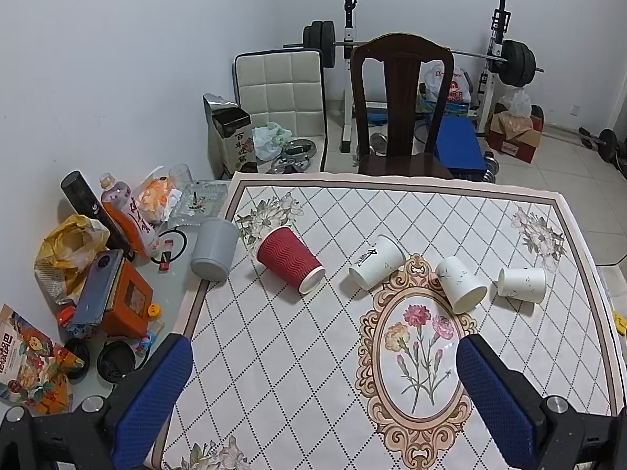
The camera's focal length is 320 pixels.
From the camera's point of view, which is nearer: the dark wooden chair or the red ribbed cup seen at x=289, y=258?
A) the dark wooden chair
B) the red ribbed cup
B
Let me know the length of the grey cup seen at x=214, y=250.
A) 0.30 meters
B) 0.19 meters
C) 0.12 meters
C
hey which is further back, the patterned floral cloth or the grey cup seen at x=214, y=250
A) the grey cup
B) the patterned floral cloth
A
